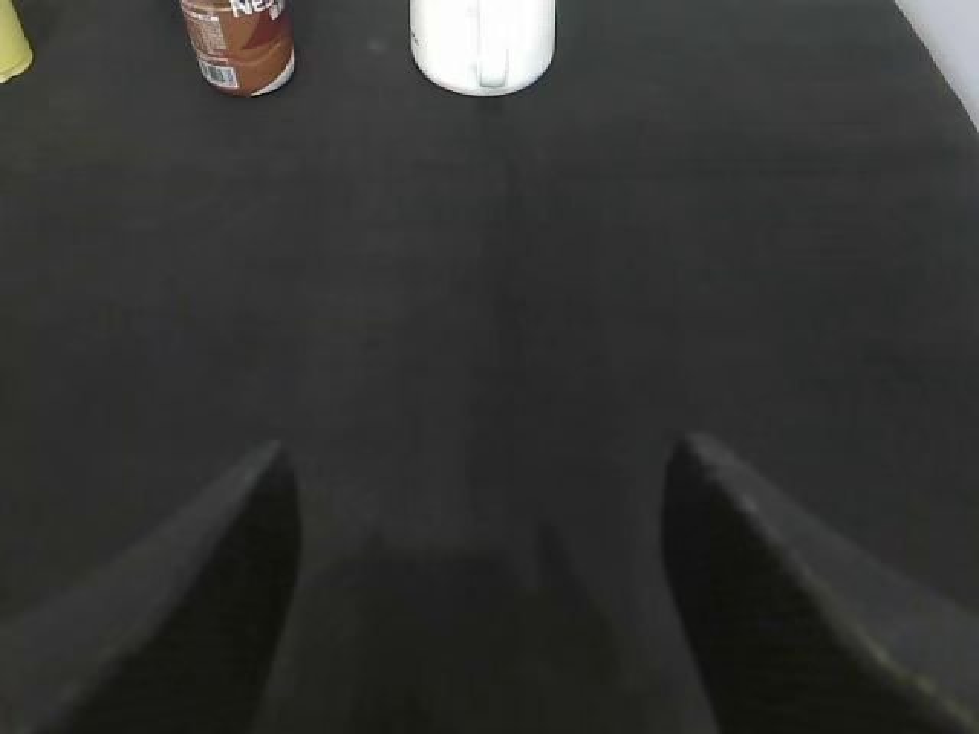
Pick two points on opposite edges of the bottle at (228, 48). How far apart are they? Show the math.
Actual size ~ 5.4 cm
Opposite edges: (193, 48), (292, 48)
Size in pixels = 292 - 193 = 99 px
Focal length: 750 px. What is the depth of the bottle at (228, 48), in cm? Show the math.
Distance = focal length * actual size / size in pixels = 750 * 5.4 / 99 = 40.9 cm
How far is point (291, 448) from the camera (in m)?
0.297
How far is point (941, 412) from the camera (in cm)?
30.6
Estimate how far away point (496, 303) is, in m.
0.338
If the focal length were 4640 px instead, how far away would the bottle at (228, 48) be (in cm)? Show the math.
Distance = focal length * actual size / size in pixels = 4640 * 5.4 / 99 = 253.1 cm
